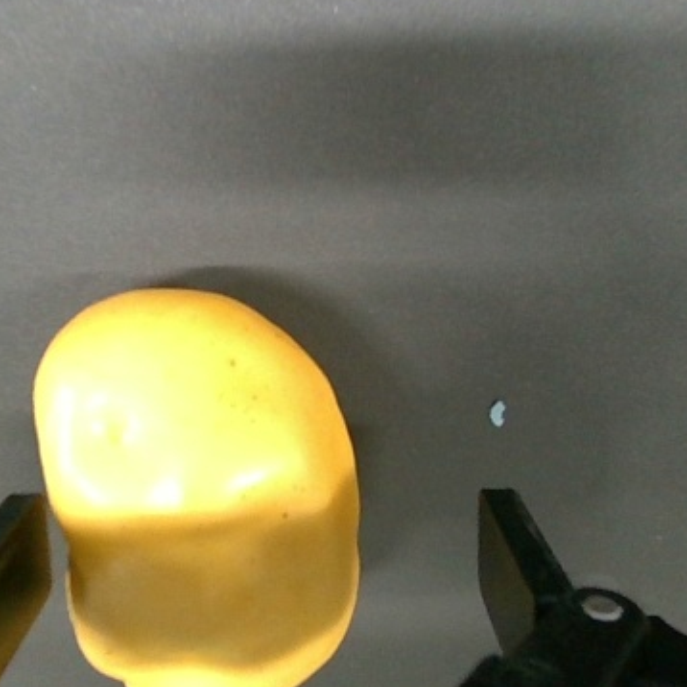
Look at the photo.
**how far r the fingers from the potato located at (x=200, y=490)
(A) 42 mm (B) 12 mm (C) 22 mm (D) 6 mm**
A

